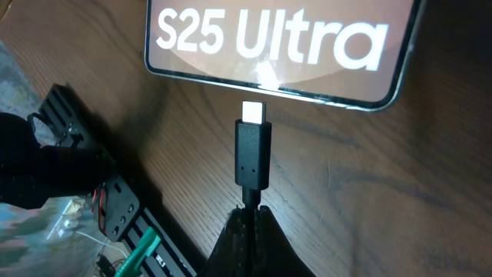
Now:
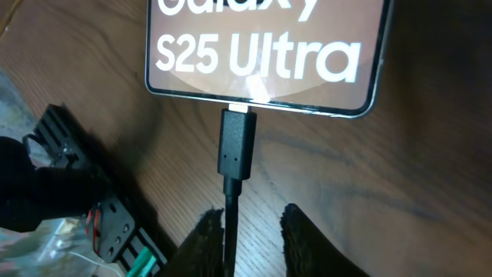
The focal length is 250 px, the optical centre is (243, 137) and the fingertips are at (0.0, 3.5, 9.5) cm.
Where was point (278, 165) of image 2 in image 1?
[285, 147]
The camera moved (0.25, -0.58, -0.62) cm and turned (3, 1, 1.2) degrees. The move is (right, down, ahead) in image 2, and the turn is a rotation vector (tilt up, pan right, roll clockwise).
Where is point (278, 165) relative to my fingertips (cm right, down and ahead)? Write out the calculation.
Same point in image 1: (285, 147)
Lens distortion: small
With the camera's turn undone = (285, 147) rotated by (-3, -1, -1.2) degrees = (281, 159)
Shift in y = 159 - 165 = -6 px, too small to triangulate
Depth: about 26.4 cm
Right of the camera = (x - centre x) * depth / focal length = (278 - 243) * 26.4 / 250 = 3.7 cm
Down from the camera = (y - centre y) * depth / focal length = (165 - 137) * 26.4 / 250 = 3.0 cm
Offset = (right, down, depth) - fingertips = (3.7, 3.0, 26.4) - (0.0, 3.5, 9.5) = (3.7, -0.5, 16.9) cm
Between the fingers? no
